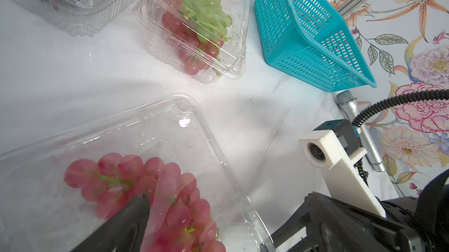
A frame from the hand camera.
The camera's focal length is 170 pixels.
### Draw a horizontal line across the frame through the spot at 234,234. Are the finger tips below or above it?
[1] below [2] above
2

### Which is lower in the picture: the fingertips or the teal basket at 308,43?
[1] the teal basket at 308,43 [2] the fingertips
2

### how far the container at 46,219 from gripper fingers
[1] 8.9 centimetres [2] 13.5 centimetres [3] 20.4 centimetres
2

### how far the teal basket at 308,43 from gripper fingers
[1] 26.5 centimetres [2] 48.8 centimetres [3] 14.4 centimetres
1

